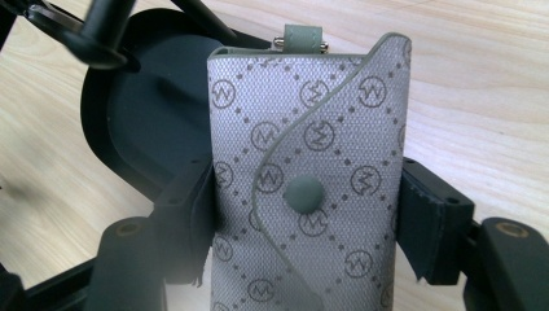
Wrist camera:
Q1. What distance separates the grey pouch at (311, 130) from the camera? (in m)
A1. approx. 0.075 metres

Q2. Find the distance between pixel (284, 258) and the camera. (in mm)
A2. approx. 80 millimetres

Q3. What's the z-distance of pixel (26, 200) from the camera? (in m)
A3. approx. 0.328 metres

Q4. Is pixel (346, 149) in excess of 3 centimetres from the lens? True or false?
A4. true

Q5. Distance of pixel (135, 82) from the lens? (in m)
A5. approx. 0.289 metres

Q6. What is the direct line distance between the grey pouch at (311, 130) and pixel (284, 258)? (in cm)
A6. approx. 3.7 centimetres

